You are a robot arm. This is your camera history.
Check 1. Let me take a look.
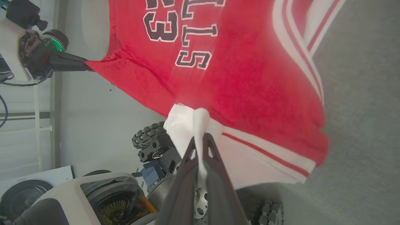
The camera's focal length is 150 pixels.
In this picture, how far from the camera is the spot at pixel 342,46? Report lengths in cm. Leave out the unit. 11.4
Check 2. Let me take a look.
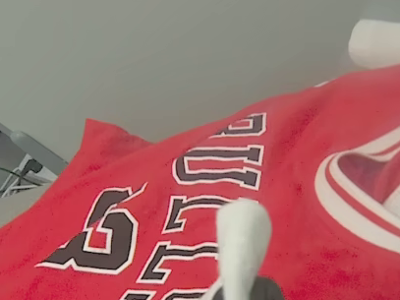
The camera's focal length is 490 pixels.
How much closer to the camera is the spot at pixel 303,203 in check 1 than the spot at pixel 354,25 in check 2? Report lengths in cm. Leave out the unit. 33.9
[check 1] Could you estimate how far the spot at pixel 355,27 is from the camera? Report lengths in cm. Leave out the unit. 10.8
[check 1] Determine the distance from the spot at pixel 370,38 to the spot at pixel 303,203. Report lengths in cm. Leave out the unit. 15.2
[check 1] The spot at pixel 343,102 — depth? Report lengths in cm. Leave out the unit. 11.9
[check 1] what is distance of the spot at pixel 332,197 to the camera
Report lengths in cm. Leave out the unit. 13.3
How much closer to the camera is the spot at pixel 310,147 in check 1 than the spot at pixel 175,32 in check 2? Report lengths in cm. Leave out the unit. 41.7
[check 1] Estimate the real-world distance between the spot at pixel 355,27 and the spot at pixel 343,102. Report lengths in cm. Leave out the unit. 5.6
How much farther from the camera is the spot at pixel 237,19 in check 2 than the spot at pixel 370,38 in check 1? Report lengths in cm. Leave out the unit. 41.3
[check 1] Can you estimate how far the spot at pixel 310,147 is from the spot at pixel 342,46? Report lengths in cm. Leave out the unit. 8.4
